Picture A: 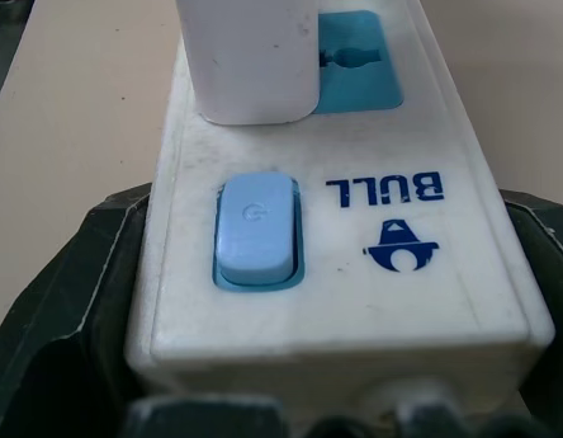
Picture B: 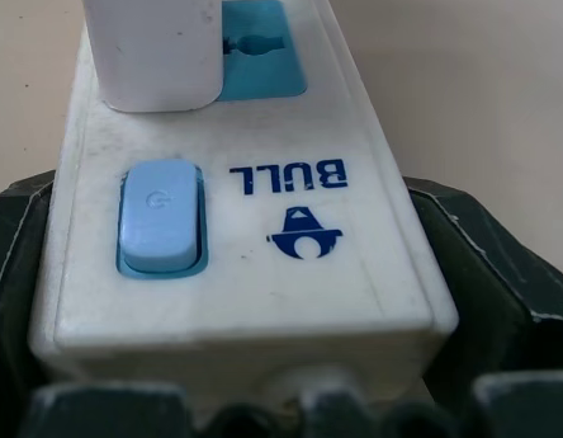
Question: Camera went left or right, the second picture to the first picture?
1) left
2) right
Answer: 1

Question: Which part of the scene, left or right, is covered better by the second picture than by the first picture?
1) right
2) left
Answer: 1

